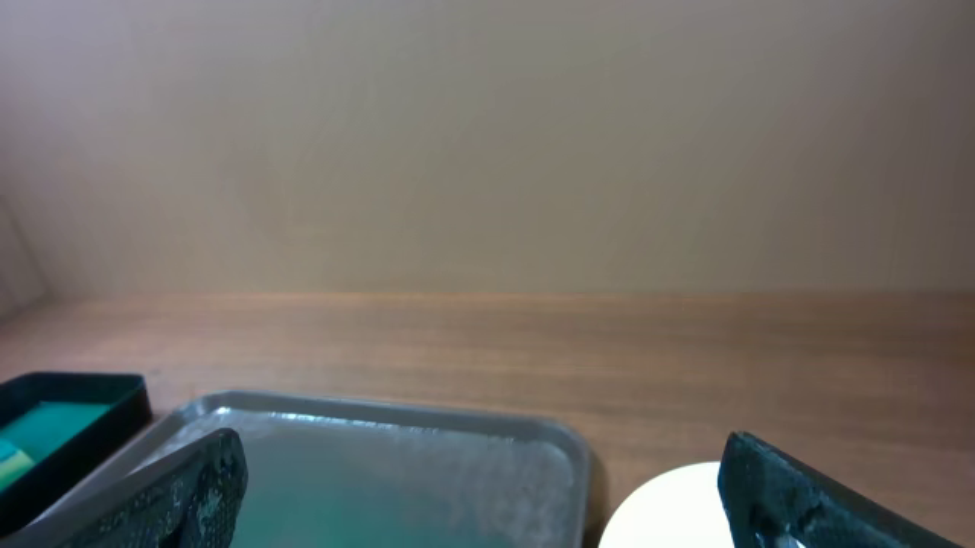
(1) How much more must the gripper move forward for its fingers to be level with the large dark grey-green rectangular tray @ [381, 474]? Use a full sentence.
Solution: The axial distance from the jaws to the large dark grey-green rectangular tray @ [381, 474] is 21.8 centimetres.
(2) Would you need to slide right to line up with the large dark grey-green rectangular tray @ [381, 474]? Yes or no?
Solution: no
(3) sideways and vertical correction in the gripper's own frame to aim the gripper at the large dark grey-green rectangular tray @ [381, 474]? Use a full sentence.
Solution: In the gripper's own frame, pointing the fingers straight at the large dark grey-green rectangular tray @ [381, 474] calls for a shift of 8.2 centimetres left and 23.8 centimetres down.
